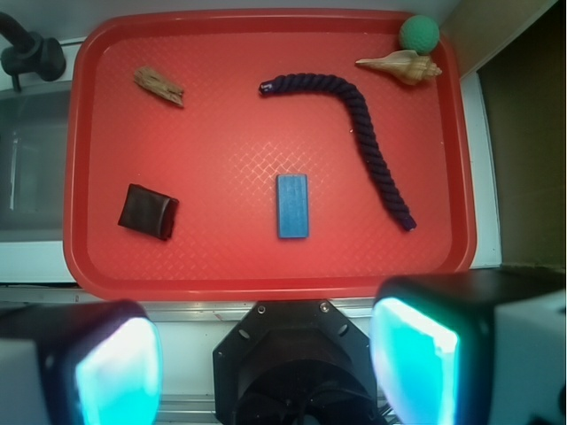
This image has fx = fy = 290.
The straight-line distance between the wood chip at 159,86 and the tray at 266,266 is 20.9 cm.
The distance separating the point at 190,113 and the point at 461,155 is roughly 28.1 cm.
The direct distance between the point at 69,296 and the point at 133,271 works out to 7.3 cm.
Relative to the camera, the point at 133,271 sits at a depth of 28.6 cm.
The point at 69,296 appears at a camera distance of 28.5 cm.
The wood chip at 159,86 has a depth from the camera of 28.7 cm.
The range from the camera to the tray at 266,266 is 28.8 cm.
